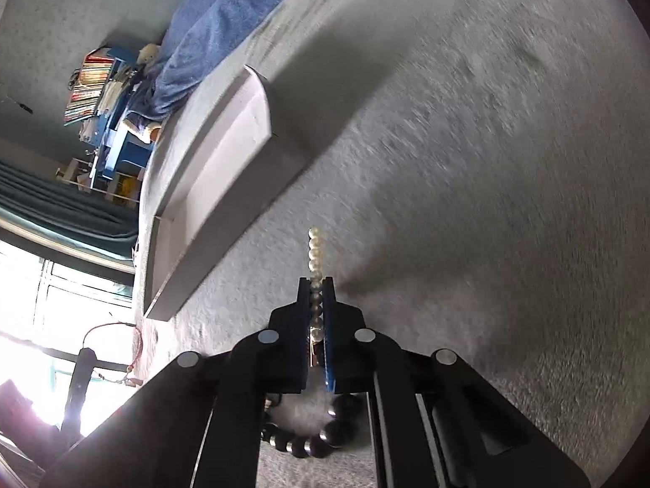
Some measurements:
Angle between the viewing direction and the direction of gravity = 44 deg
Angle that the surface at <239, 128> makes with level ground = 3 deg
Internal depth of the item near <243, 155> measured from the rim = 3.5 cm
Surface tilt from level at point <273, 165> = 89 deg
